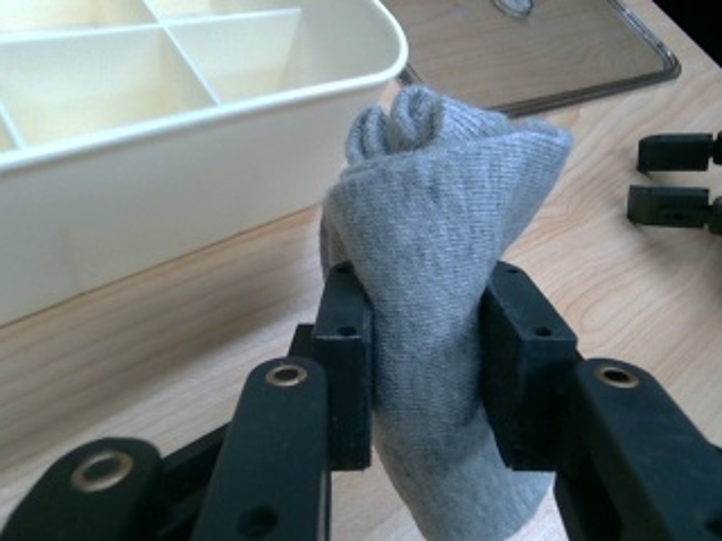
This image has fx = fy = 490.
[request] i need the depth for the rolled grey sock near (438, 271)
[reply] approx. 8.3 cm
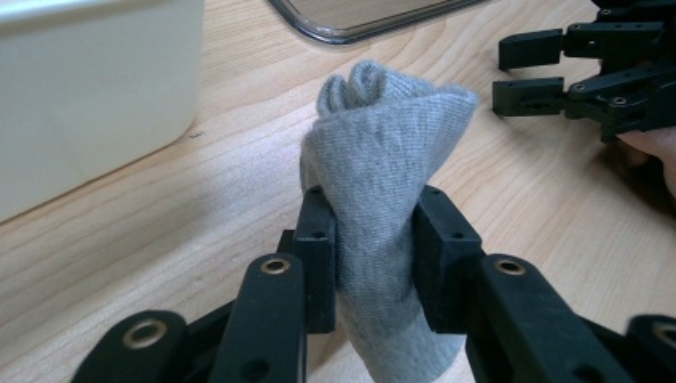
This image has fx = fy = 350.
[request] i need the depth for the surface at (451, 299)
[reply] approx. 7.4 cm
